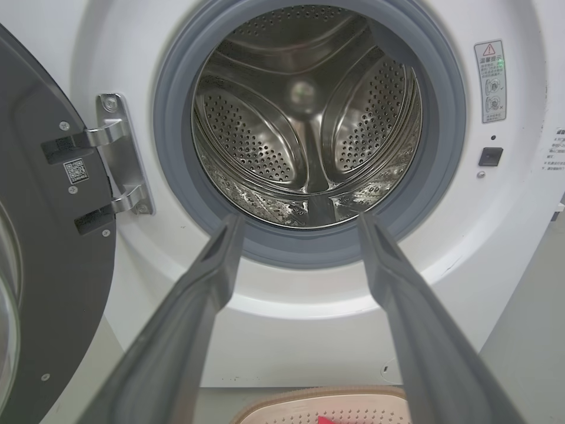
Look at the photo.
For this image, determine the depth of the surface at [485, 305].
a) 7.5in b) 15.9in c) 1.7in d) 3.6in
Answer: b
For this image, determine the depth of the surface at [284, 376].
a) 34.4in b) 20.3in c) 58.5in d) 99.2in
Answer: b
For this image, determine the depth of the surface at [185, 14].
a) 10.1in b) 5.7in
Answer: a
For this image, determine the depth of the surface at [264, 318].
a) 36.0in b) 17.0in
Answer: b
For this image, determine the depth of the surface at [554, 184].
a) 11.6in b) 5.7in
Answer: a
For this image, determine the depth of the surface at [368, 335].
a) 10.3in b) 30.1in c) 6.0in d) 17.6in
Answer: d
